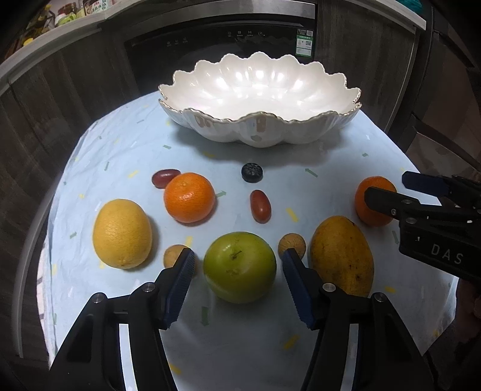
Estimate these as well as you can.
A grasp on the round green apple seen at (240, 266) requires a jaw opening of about 0.045 meters.
